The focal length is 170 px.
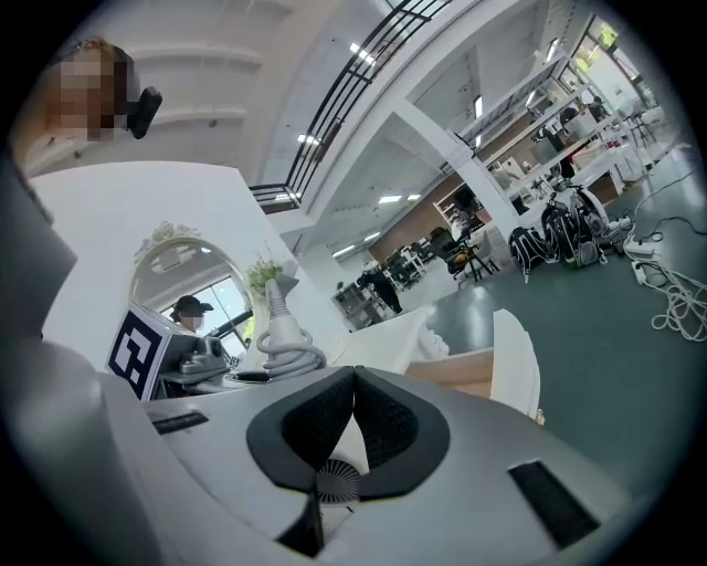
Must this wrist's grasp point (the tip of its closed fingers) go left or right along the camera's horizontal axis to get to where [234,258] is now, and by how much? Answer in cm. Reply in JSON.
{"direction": "left", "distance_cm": 47.6}

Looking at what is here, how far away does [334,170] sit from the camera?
229.9cm

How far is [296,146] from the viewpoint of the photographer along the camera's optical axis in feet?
11.605

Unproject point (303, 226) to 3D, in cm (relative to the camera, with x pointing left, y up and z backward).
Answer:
(90.8, 99.9, -281.7)

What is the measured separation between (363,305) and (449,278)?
2.027 meters

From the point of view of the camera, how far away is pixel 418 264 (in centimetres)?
491.9

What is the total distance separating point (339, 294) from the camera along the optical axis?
3.862 meters

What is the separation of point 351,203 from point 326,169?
124.7 cm

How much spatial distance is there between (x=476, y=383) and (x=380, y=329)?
12.87 inches

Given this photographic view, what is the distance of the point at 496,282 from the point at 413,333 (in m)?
1.926

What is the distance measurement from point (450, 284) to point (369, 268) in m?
1.686

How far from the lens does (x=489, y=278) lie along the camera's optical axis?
5.816ft

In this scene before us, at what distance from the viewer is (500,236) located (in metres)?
1.647

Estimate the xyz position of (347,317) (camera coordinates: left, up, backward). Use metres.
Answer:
(0.159, -0.820, -3.782)

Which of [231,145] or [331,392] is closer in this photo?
[331,392]

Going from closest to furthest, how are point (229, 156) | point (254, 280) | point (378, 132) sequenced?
1. point (254, 280)
2. point (378, 132)
3. point (229, 156)

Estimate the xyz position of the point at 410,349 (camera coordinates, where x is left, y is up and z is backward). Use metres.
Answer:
(-0.121, -0.146, -0.336)

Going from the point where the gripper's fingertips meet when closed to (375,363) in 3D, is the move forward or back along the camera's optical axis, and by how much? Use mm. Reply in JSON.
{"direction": "forward", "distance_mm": 262}

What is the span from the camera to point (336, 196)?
105.46 inches

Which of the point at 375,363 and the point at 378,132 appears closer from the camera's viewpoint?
the point at 375,363

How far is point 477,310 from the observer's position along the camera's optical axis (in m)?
1.473

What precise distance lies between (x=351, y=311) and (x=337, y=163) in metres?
2.975

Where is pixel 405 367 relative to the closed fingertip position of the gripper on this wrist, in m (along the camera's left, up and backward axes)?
(-0.112, -0.121, -0.203)

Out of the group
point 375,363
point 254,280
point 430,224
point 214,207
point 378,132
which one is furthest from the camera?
point 430,224

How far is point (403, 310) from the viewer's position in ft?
11.967

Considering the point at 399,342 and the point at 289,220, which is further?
the point at 289,220

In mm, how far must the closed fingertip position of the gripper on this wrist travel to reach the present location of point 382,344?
359
